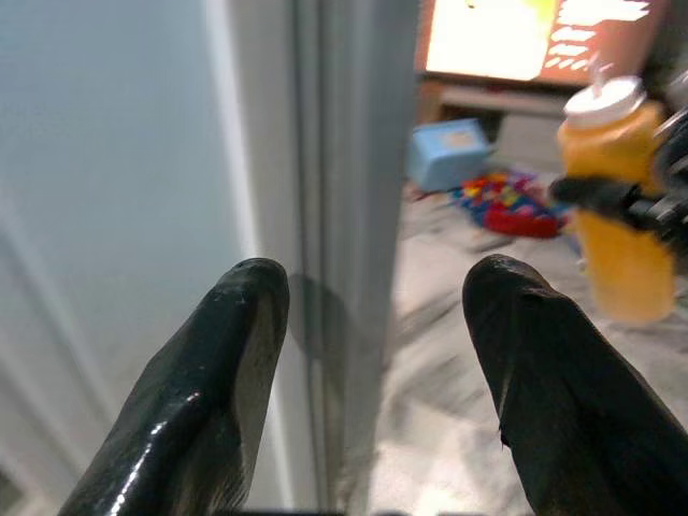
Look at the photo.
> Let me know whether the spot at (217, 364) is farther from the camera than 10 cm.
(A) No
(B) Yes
A
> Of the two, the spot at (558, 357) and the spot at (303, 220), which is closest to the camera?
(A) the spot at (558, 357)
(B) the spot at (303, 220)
A
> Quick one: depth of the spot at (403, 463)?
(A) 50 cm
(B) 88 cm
B
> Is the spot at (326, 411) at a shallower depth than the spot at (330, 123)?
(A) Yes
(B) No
B
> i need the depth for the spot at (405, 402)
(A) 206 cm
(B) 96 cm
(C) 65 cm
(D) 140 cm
B
